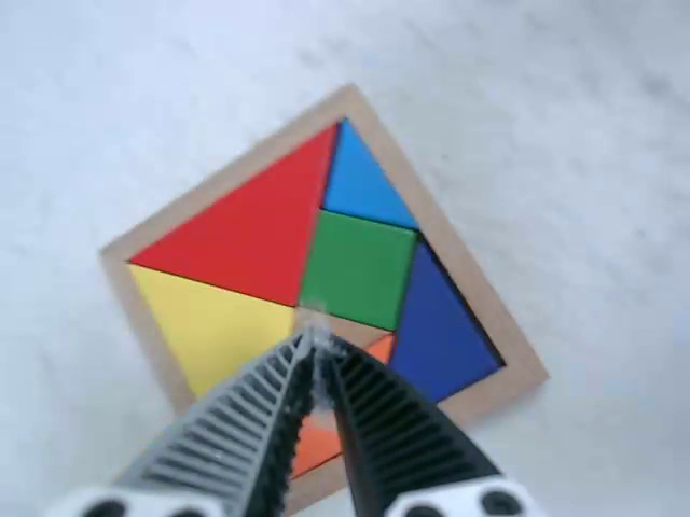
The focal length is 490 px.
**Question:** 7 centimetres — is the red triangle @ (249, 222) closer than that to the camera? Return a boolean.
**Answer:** False

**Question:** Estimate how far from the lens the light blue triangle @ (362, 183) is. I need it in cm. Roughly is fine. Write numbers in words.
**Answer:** Seventeen centimetres

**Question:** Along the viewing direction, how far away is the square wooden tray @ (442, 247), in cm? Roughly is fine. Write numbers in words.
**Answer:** Sixteen centimetres

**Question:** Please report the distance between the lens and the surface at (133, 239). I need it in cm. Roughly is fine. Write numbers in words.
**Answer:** Nineteen centimetres

